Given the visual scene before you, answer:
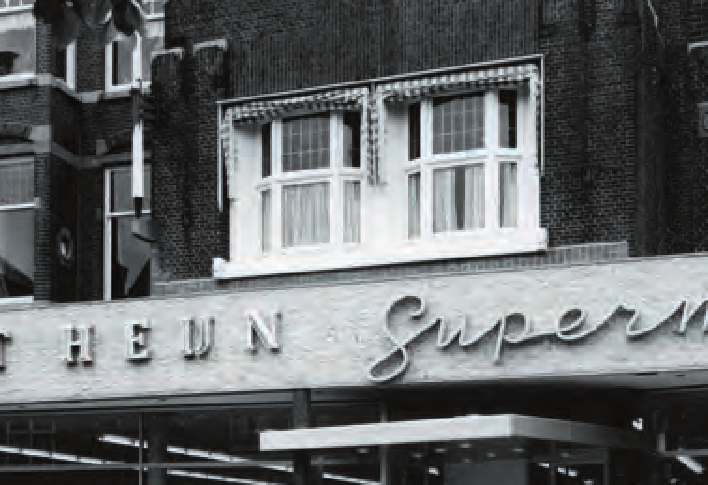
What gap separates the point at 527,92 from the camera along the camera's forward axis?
22530 mm

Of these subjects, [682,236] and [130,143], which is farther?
[130,143]

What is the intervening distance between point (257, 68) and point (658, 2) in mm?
5464

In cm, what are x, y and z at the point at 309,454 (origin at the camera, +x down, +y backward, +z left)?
(262, -2200, 54)

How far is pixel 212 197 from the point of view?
945 inches

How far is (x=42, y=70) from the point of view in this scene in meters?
27.3

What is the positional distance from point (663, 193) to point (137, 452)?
7.89m

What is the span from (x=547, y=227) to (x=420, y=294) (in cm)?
190

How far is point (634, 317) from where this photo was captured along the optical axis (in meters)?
20.0

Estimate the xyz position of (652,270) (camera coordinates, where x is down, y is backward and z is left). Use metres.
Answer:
(0.32, -19.99, -3.37)

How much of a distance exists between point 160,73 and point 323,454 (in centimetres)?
594

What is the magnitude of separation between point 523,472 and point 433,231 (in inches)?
128

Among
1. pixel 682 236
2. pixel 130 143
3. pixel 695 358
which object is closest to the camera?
pixel 695 358

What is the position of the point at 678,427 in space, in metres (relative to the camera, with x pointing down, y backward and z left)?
(2.22, -21.32, -3.90)

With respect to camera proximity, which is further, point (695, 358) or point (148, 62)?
point (148, 62)

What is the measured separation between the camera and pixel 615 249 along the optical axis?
2142cm

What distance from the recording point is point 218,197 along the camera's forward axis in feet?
78.4

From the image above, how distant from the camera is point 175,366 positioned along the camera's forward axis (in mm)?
22889

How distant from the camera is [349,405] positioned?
22938mm

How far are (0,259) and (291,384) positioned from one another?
7222 mm

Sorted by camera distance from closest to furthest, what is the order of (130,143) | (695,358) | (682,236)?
(695,358) → (682,236) → (130,143)

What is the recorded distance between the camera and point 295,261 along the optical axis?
23.4 metres
